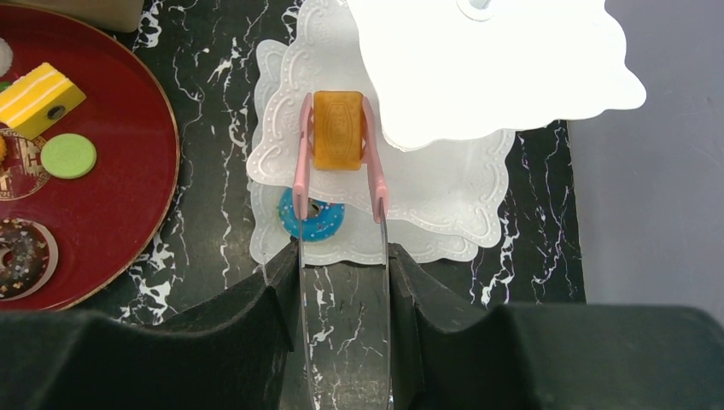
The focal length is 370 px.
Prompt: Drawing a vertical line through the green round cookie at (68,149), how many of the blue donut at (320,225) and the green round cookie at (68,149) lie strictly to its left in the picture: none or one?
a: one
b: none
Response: b

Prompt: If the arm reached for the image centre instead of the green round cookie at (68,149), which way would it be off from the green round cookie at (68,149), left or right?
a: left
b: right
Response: b

